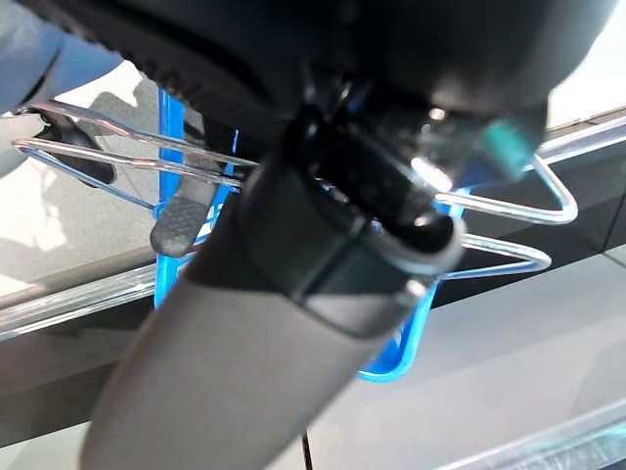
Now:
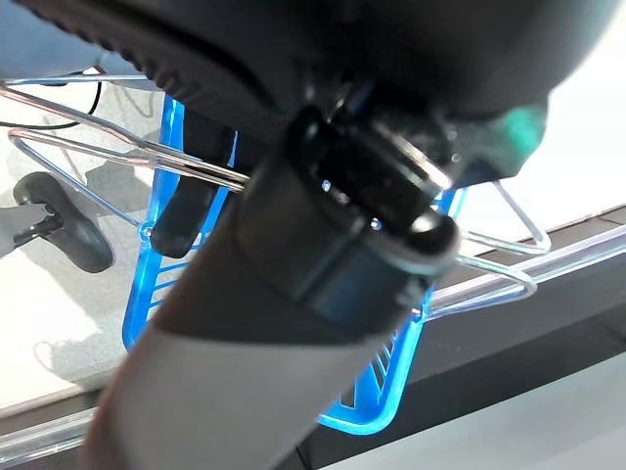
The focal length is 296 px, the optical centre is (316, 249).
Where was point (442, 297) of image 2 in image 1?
hidden
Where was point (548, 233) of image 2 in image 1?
hidden
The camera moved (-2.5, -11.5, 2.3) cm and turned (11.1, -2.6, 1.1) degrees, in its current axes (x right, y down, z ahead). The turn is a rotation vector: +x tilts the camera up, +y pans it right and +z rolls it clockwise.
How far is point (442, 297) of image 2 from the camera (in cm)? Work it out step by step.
Match in image 1: hidden, so can't triangulate
Depth by eye: about 55.2 cm
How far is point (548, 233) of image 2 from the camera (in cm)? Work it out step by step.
Match in image 1: hidden, so can't triangulate
Depth by eye: about 64.5 cm
